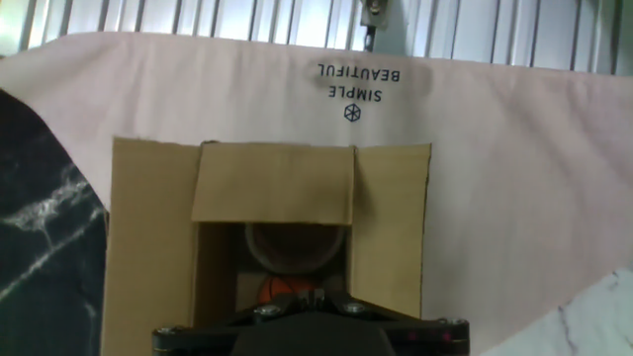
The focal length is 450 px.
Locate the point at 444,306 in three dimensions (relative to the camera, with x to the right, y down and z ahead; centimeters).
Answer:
(12.0, 12.7, 43.2)

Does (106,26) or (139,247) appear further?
(106,26)

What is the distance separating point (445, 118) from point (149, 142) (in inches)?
11.11

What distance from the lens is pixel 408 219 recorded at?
27.2 centimetres

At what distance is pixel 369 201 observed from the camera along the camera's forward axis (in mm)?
290

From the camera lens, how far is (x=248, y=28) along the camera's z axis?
1.514 feet

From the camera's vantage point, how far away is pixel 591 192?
431 mm

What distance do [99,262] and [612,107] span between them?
526 mm

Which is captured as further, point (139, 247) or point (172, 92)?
point (172, 92)

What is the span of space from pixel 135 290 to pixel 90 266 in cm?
20.9

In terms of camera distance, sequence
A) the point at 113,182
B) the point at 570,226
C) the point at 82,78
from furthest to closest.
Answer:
the point at 82,78
the point at 570,226
the point at 113,182

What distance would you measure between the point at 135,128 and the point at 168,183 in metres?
0.195

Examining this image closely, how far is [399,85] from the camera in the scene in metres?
0.445

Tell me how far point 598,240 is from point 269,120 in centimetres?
33.8

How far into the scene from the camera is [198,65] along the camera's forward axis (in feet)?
1.497

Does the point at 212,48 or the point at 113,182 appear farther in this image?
the point at 212,48

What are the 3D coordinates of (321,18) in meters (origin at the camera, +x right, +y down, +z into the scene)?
(0.002, -0.159, 0.459)

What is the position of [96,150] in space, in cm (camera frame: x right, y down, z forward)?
(-22.5, -2.3, 45.4)

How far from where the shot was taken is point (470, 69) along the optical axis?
44.4cm

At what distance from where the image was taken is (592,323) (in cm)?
42.3

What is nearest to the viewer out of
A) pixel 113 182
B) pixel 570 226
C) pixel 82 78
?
pixel 113 182

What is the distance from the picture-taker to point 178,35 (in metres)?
0.459

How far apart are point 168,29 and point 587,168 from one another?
440 millimetres
